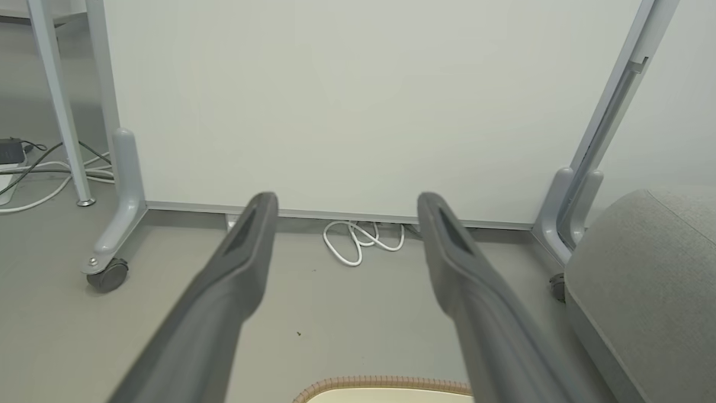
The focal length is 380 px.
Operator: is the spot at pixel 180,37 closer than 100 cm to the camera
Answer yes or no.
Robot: Yes
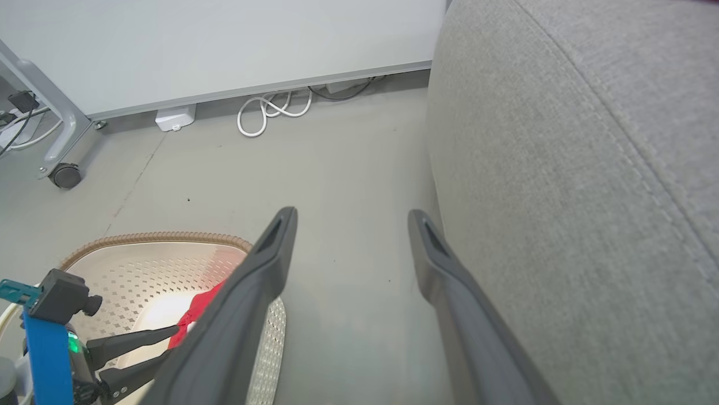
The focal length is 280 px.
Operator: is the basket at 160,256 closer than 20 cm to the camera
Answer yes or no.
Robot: No
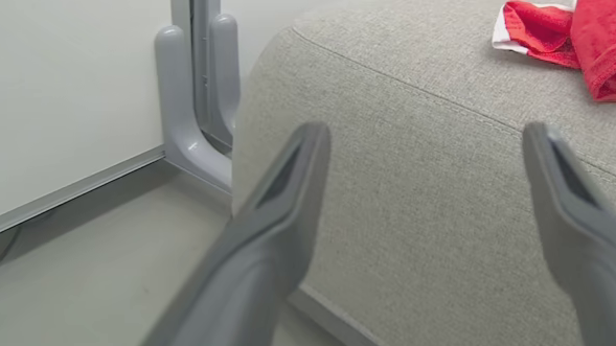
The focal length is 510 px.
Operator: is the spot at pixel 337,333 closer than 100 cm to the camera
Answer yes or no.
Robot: Yes
